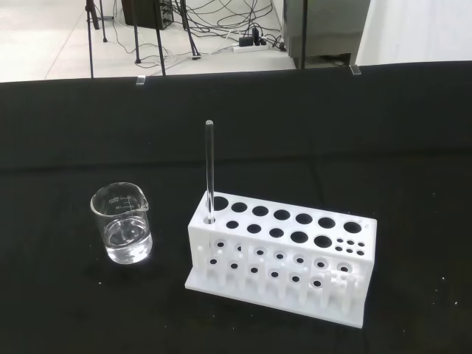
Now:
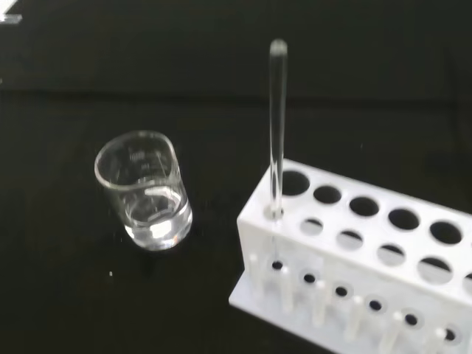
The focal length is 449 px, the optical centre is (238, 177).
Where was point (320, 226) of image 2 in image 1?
[237, 224]
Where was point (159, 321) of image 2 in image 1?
[139, 305]
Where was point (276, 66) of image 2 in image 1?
[208, 131]
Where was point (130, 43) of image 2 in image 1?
[83, 131]
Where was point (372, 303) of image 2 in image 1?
[273, 274]
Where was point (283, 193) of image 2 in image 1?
[214, 208]
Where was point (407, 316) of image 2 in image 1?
[293, 278]
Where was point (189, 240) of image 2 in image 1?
[153, 257]
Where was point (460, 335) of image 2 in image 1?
[322, 280]
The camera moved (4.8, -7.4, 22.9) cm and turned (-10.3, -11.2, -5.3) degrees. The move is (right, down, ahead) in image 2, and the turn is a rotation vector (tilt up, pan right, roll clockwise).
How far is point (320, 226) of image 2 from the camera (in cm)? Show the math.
In image 1: (237, 224)
Lens distortion: small
With the camera's turn undone = (237, 224) rotated by (10.3, 11.2, 5.3) degrees = (325, 147)
Parallax in y = 147 - 226 = -79 px
Pixels from centre = 147 - 177 = -30 px
Depth = (focal length × move down - pixels from centre × move ahead) / parallax = (449 × (-7.4) - (-30) × 22.9) / (-79) = (-3322.6 - (-687)) / (-79) = -2635.6 / (-79) = 33.4 cm
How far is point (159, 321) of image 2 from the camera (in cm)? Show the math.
In image 1: (139, 305)
Lens distortion: small
With the camera's turn undone = (139, 305) rotated by (10.3, 11.2, 5.3) degrees = (223, 214)
Parallax in y = 214 - 321 = -107 px
Pixels from centre = 214 - 177 = 37 px
Depth = (focal length × move down - pixels from centre × move ahead) / parallax = (449 × (-7.4) - 37 × 22.9) / (-107) = (-3322.6 - 847.3) / (-107) = -4169.9 / (-107) = 39.0 cm
